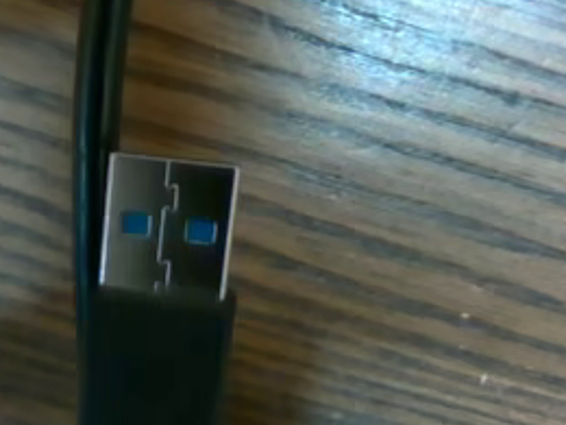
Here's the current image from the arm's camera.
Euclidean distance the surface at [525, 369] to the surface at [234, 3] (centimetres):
6.0
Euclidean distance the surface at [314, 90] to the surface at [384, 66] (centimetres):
0.8
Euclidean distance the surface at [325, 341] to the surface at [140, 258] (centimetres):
2.9
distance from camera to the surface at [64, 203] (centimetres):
8.6
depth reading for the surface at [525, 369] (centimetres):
9.8
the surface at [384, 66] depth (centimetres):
8.8
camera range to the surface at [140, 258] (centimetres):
7.8
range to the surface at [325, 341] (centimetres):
9.4
